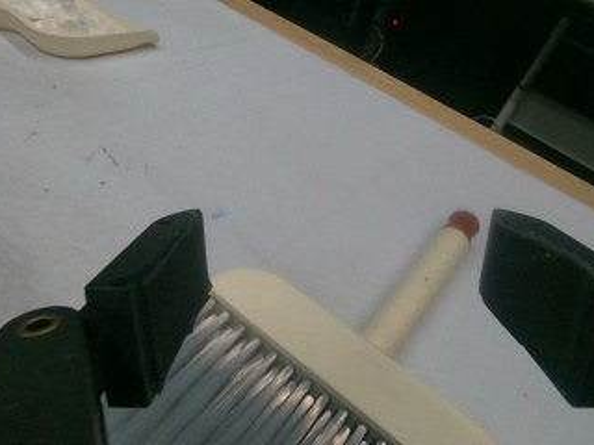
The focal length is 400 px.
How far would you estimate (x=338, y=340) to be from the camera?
7.25 inches

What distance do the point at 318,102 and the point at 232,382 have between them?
0.955 ft

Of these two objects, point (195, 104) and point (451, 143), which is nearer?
point (195, 104)

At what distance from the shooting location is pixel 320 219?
274 mm

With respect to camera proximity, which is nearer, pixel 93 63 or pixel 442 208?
pixel 442 208

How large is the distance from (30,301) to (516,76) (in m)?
1.67

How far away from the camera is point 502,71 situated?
4.889 feet

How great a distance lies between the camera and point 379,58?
186.9cm

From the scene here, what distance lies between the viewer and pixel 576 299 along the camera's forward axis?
6.9 cm

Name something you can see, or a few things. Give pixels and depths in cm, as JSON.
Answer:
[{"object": "brush", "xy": [329, 364], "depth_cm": 17.5}]

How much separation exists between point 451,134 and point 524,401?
0.27m

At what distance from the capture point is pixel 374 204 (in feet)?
0.98

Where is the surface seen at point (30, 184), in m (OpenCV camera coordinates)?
(-0.157, -0.022, 0.243)

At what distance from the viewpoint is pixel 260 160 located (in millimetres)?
307

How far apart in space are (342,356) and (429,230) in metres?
0.15

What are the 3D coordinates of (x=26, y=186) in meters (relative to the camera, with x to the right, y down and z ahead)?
(-0.158, -0.021, 0.241)

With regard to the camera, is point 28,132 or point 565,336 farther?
point 28,132

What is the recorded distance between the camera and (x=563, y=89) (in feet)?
4.52
